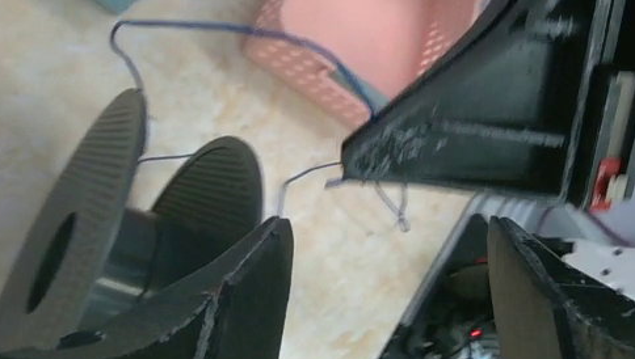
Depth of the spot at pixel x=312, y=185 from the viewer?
21.5 inches
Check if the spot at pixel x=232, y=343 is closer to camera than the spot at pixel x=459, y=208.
yes
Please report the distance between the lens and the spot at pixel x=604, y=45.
6.7 inches
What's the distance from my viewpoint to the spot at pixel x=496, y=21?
7.7 inches
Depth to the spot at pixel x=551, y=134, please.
7.5 inches
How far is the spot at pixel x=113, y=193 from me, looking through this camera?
10.1 inches
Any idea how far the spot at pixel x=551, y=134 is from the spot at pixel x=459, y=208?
18.9 inches
